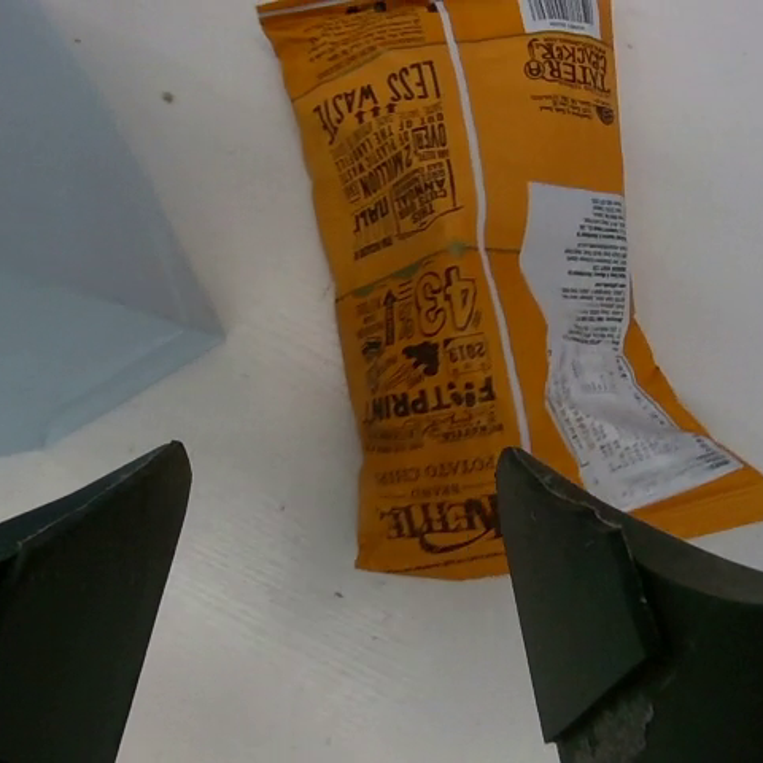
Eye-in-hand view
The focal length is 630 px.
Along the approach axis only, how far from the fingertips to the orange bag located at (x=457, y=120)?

approximately 17.4 centimetres

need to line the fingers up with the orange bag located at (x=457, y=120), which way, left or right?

right

